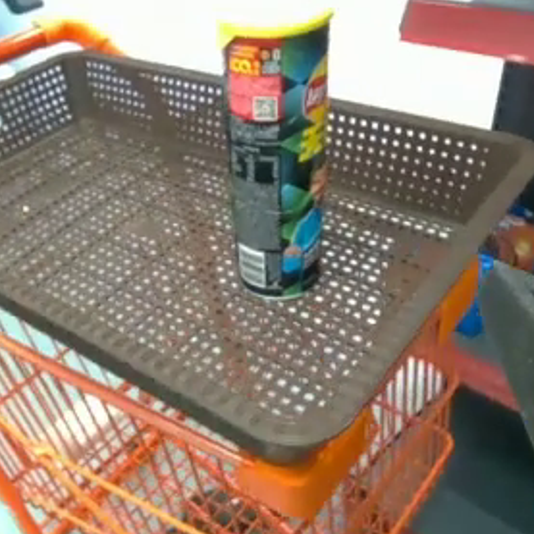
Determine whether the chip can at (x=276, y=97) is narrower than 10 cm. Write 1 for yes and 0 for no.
1

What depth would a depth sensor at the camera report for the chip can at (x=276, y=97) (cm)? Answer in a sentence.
The camera depth at the chip can at (x=276, y=97) is 37.8 cm.

